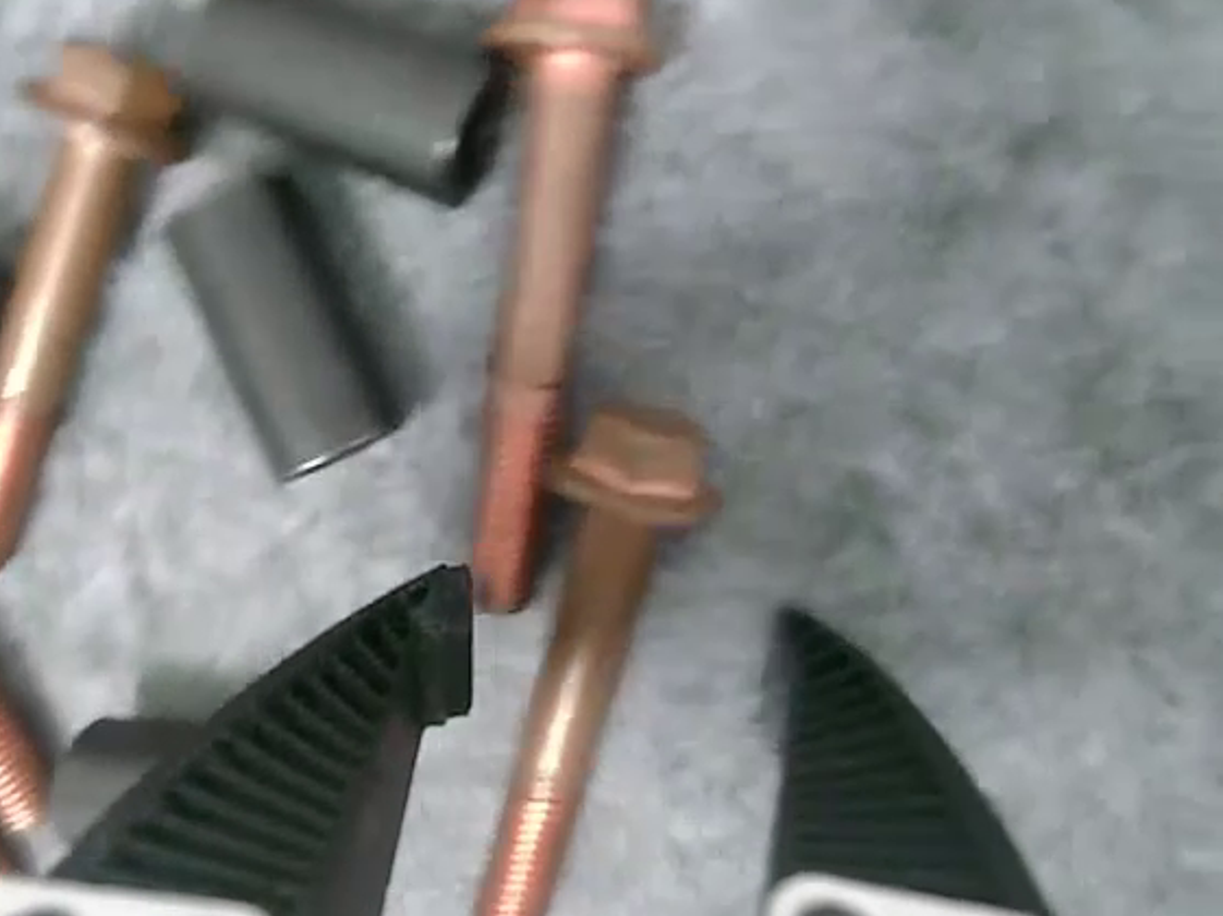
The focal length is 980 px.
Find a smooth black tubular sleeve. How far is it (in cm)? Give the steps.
Pixel: (406, 105)
Opposite edges: (200, 17), (495, 139)
Size in pixels = sqrt((495 - 200)^2 + (139 - 17)^2) = 319 px
Actual size ≈ 3.5 cm
Depth = focal length * actual size / size in pixels = 980 * 3.5 / 319 = 10.8 cm
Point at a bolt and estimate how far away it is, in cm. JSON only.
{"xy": [635, 472], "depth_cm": 10.9}
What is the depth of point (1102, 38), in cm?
10.6
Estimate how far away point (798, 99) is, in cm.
11.3
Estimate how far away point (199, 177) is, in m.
0.129
